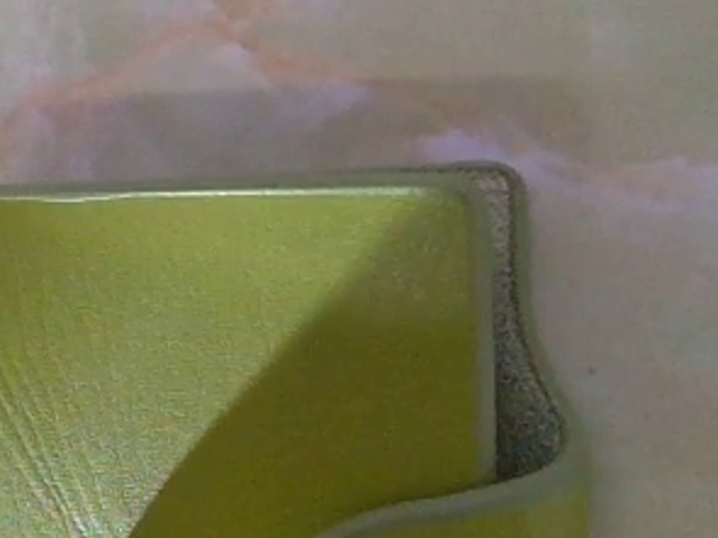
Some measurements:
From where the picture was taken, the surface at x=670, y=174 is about 0.10 m away.
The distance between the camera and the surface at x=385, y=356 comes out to 0.10 m.
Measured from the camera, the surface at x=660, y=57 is 0.10 m away.
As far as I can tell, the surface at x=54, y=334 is 0.11 m from the camera.
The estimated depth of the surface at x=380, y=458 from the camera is 0.10 m.
